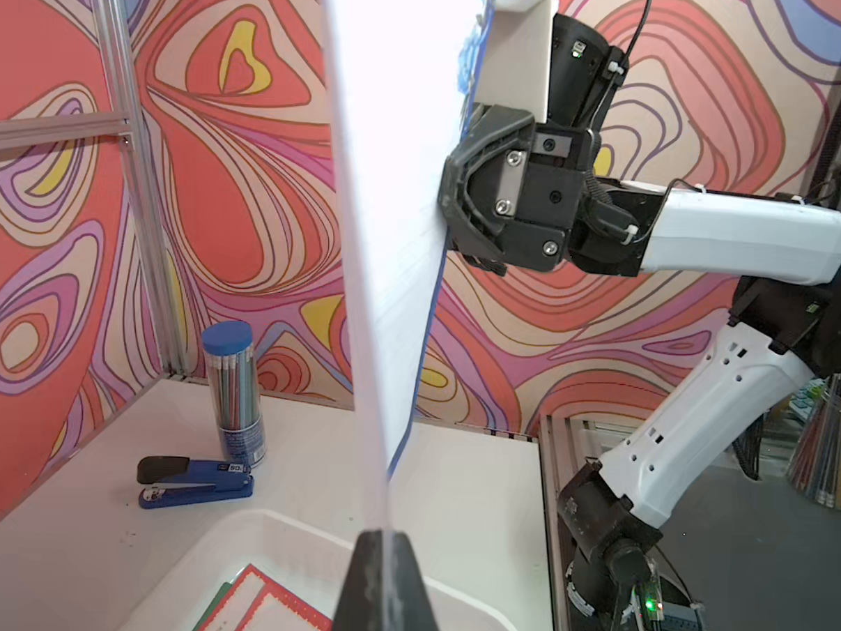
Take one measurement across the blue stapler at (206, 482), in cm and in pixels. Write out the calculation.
Actual span ≈ 15.3 cm
Opposite edges: (139, 482), (253, 482)
Span in the image = 253 − 139 = 114 px
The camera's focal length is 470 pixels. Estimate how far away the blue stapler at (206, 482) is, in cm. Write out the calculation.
Depth = focal length × actual span ÷ span in the image = 470 × 15.3 ÷ 114 = 63.1 cm
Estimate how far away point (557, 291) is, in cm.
71.9
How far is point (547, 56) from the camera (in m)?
0.223
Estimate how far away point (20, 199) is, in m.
0.669
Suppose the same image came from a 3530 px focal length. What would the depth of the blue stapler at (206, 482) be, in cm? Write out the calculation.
Depth = focal length × actual span ÷ span in the image = 3530 × 15.3 ÷ 114 = 473.8 cm
